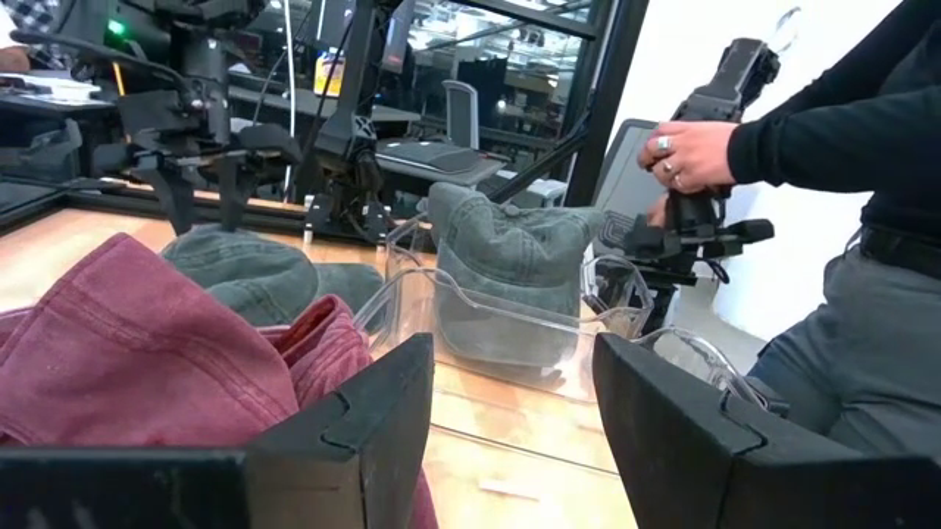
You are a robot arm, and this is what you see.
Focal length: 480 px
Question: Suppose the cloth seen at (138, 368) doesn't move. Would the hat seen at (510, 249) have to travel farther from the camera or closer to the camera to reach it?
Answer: closer

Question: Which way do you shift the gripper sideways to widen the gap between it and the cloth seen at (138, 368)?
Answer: right

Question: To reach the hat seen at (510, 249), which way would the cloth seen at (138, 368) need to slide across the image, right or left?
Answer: right

